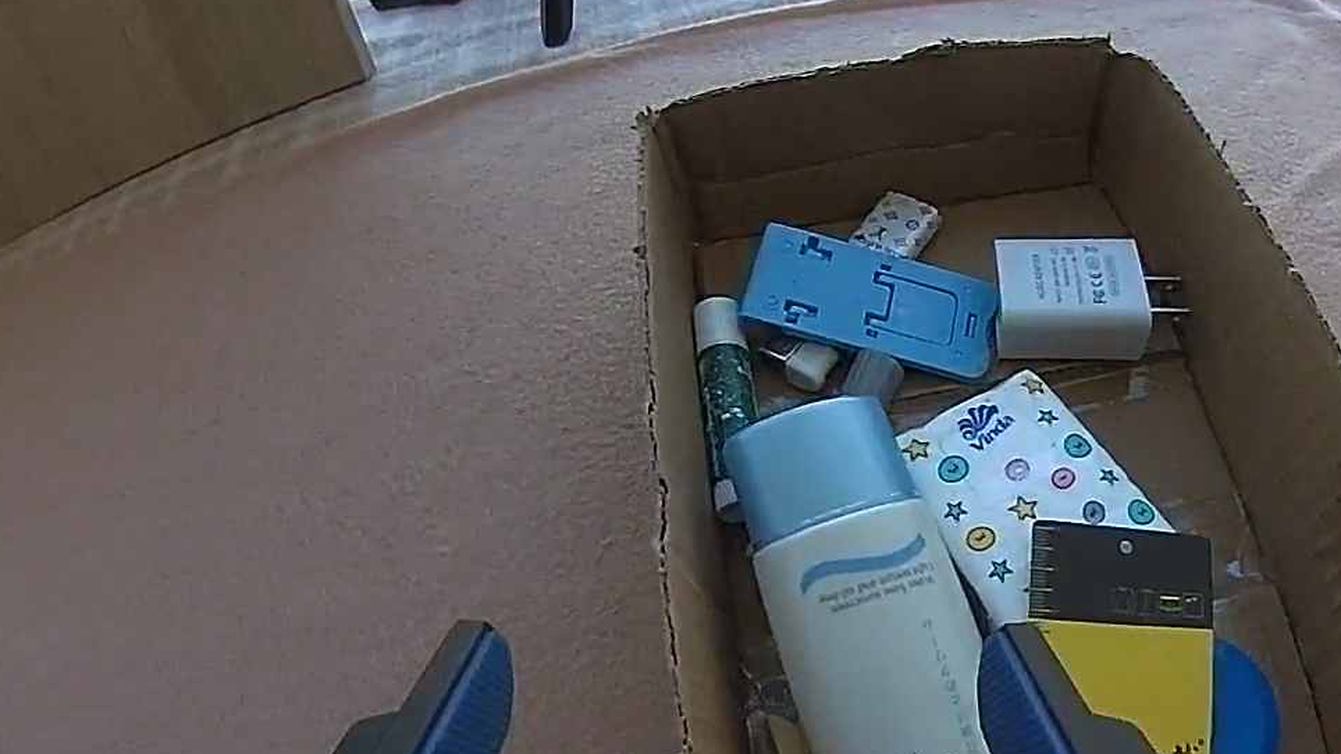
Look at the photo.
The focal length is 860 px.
Sweeping your eyes across the image from left to right, which do you reach first, the white sunscreen bottle located at x=875, y=701 or the white charger?
the white sunscreen bottle

Is the white sunscreen bottle located at x=875, y=701 lost if only the left half of the frame is kept?
yes

If this photo were printed as a transparency, would the tissue pack appear on the left or right when viewed face-down?
left

